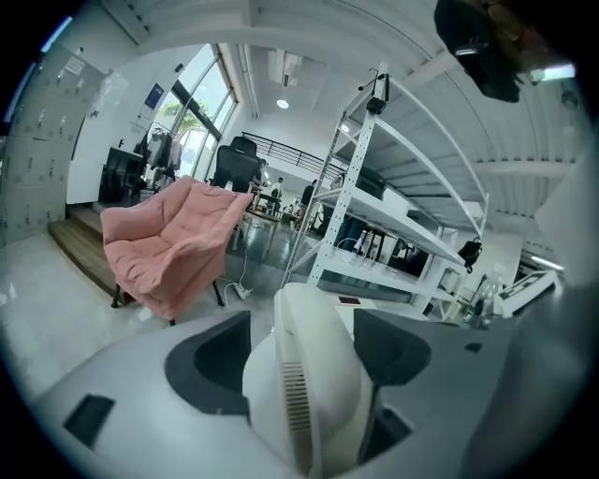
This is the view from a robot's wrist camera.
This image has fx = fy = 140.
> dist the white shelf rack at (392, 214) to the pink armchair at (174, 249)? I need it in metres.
0.98m
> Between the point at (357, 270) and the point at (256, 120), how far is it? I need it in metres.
8.02m
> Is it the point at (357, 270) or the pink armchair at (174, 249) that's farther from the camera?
The point at (357, 270)
